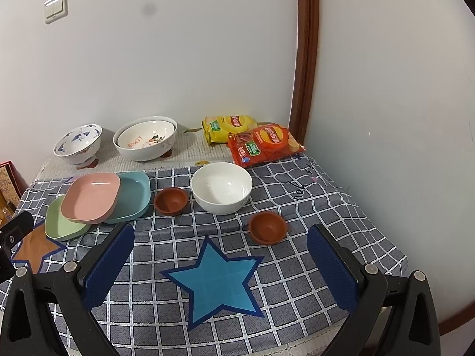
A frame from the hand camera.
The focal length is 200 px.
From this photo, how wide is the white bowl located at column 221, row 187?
119 millimetres
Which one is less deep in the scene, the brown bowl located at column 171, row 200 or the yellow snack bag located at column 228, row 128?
the brown bowl
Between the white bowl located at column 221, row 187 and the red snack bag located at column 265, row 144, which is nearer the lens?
the white bowl
